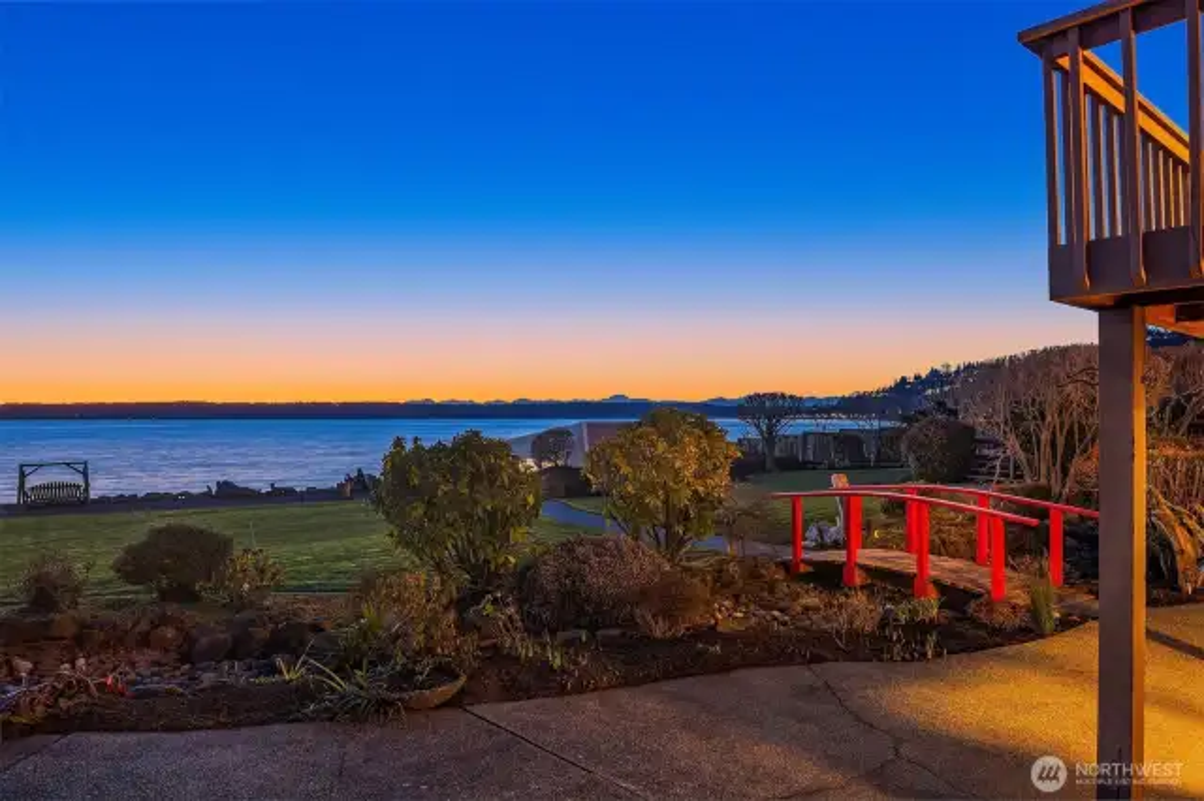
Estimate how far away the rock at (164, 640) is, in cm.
655.5
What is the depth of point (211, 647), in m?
6.25
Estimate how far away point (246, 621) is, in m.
6.81
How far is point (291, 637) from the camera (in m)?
6.27
